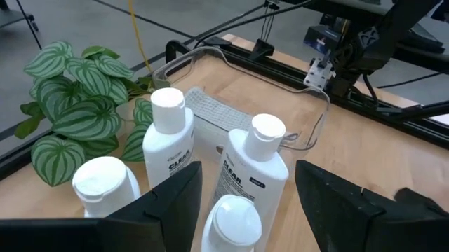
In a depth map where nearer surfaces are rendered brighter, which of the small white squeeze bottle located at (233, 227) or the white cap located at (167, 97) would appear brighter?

The small white squeeze bottle.

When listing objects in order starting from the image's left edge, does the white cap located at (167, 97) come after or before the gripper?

Before.

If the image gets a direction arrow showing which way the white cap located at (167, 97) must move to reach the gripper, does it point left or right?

Right.

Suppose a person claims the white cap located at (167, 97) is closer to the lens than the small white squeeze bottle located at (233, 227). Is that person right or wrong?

Wrong.

